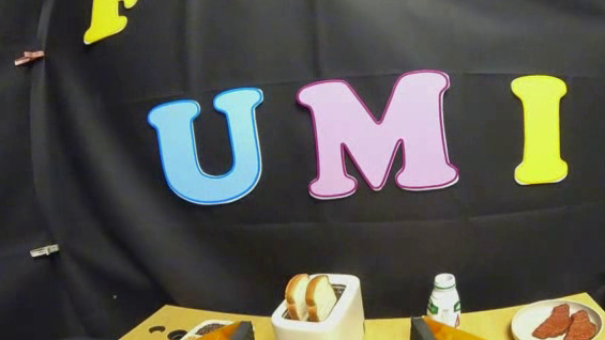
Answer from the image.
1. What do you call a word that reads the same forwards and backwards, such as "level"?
A word that reads the same in both directions is called a palindrome.
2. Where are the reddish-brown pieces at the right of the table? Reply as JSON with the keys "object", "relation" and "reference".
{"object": "reddish-brown pieces", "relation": "on", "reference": "white plate"}
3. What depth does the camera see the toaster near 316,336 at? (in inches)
around 20 inches
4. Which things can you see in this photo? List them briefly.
Toaster, bread, white bottle, plates, reddish-brown food pieces, colourful letters, black cloth, clips, table, gripper fingers
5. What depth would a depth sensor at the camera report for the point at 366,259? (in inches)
around 33 inches
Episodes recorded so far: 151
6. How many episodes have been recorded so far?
So far, 151 episodes have been recorded.
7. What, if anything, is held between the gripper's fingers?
The gripper doesn't appear to be holding anything.
